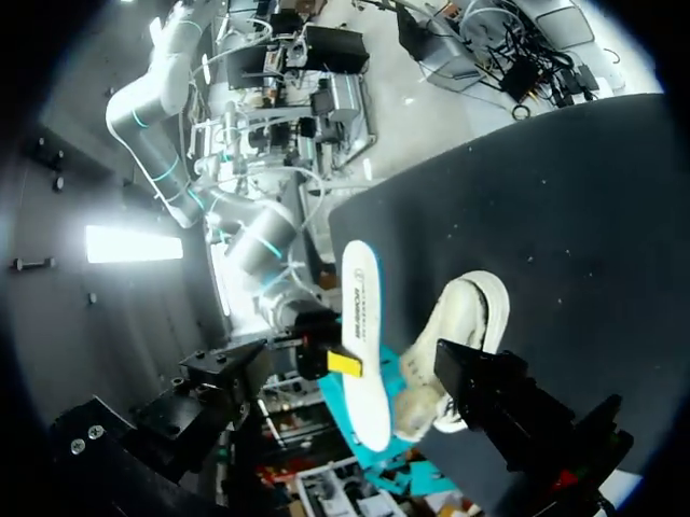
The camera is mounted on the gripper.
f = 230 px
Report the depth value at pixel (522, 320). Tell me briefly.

Roughly 19.2 cm.

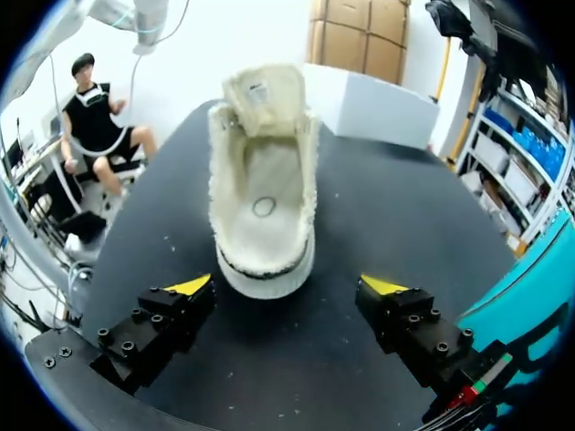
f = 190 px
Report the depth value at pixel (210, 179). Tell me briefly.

Roughly 23.6 cm.

